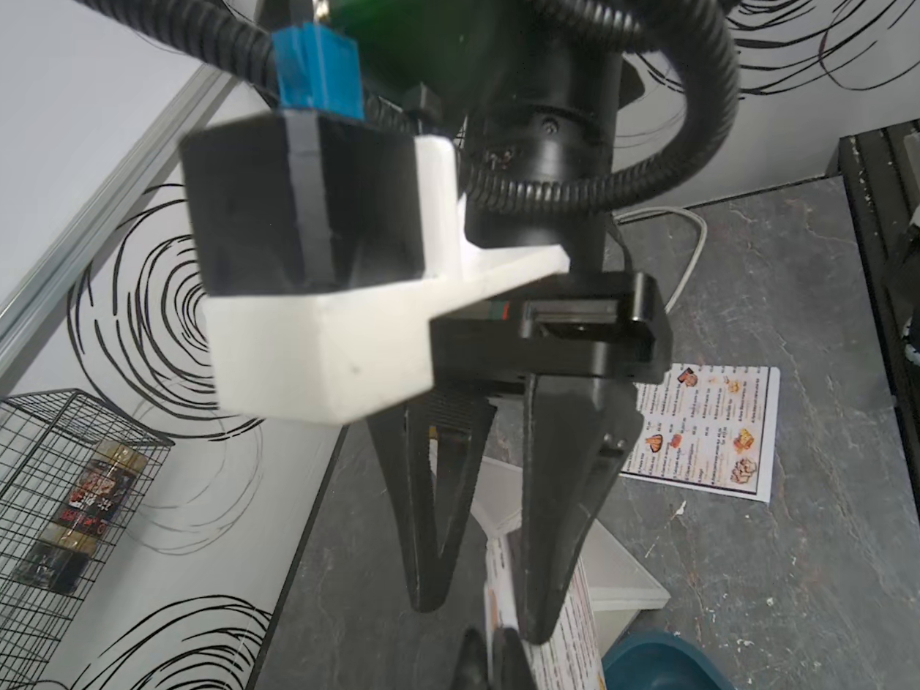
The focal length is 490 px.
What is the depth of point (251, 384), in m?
0.080
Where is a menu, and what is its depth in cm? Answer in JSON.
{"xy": [711, 408], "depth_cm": 54.2}
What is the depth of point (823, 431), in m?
0.480
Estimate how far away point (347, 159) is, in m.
0.072
